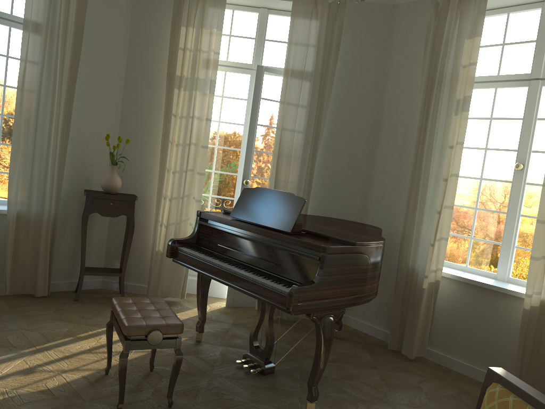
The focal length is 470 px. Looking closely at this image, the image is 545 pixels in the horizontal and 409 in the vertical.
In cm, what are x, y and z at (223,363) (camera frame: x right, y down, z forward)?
(-39, 127, 378)

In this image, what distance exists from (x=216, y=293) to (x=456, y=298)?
269cm

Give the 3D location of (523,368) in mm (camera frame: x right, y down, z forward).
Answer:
(1997, 1306, 3755)

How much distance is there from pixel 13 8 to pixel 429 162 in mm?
4339

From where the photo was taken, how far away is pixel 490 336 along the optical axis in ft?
13.5

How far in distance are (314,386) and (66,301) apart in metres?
2.87

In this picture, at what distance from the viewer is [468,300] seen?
4261 mm

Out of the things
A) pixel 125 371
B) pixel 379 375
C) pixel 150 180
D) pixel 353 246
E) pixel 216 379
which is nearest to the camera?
pixel 125 371

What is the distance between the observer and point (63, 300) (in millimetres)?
4767

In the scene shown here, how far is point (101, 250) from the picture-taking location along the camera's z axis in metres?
5.32

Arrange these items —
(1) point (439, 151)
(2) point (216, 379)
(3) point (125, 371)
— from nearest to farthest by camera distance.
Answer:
1. (3) point (125, 371)
2. (2) point (216, 379)
3. (1) point (439, 151)

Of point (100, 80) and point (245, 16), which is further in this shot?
point (245, 16)

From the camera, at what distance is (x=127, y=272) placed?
5.35m

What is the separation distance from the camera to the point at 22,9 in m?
4.74

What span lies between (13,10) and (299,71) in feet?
9.57

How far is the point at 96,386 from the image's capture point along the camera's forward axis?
3142mm

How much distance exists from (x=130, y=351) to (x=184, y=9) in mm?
3437

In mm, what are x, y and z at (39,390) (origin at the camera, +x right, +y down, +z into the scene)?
(-1480, 1182, 2999)

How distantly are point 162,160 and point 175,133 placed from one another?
0.32 meters

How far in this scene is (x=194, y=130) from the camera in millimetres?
5051

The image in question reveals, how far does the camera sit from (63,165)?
4.75 meters
